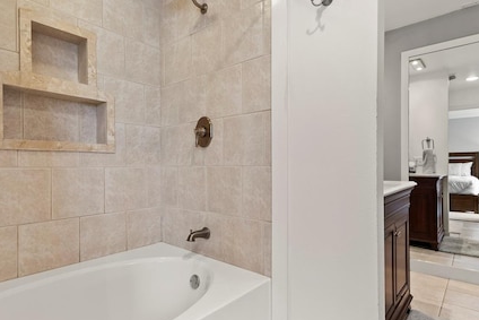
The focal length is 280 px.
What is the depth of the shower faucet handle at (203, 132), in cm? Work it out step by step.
Endpoints: (203, 116), (203, 148)
Real size ~ 19.7 cm
Apparent size = 148 - 116 = 32 px
Depth = focal length * real size / apparent size = 280 * 19.7 / 32 = 172.4 cm
